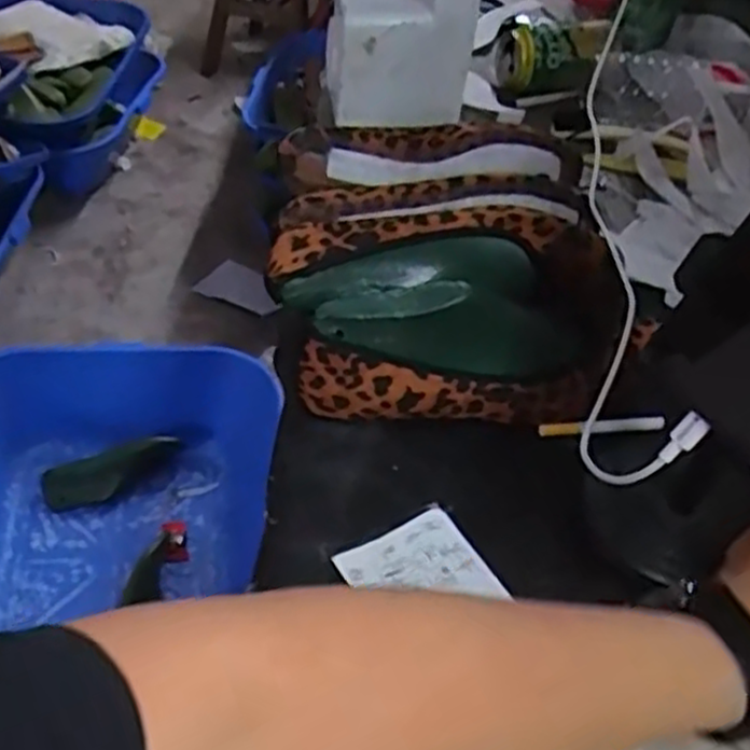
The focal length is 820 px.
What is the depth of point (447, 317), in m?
0.501
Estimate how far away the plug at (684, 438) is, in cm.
34.8
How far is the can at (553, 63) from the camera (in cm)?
82.9
